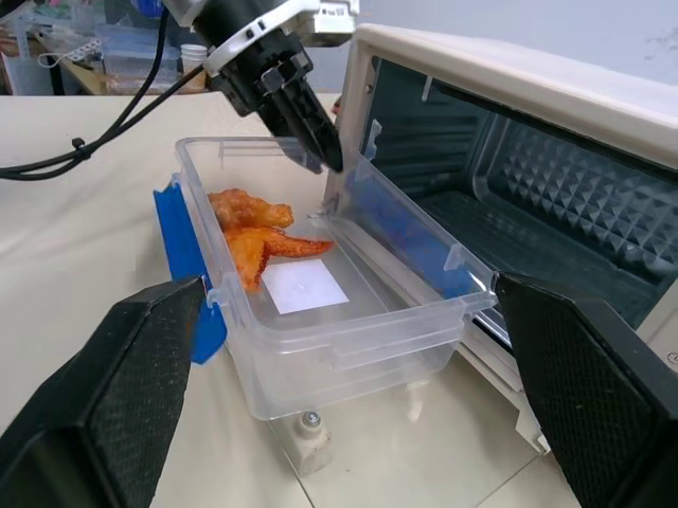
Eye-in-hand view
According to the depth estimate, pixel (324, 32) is 28 centimetres from the camera.
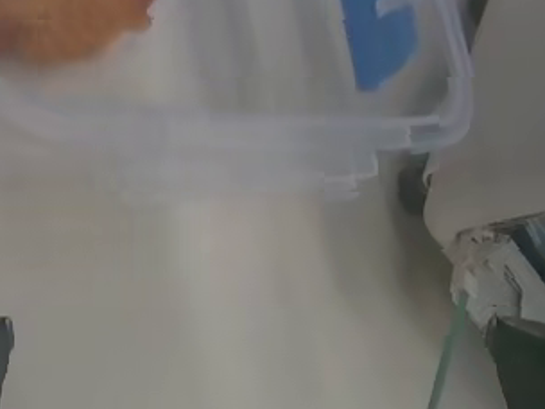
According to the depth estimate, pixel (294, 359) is 19 centimetres from the camera.
